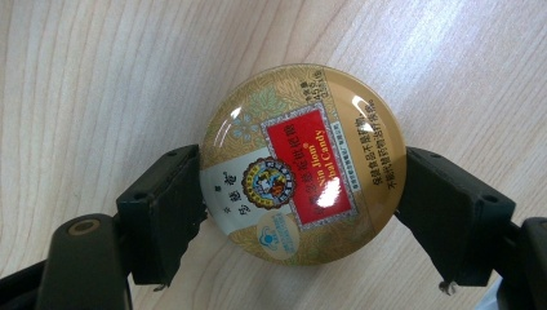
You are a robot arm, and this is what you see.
1. how far away is the round gold candy tin at pixel <302, 173> from the camera in this shot
[A] 36.7 centimeters
[B] 8.6 centimeters
[C] 17.8 centimeters
[B] 8.6 centimeters
2. Set the gripper width for the round gold candy tin at pixel <302, 173>: how wide is it?
[A] 6.5 centimeters
[B] 3.0 centimeters
[C] 1.4 centimeters
[D] 0.7 centimeters
[A] 6.5 centimeters
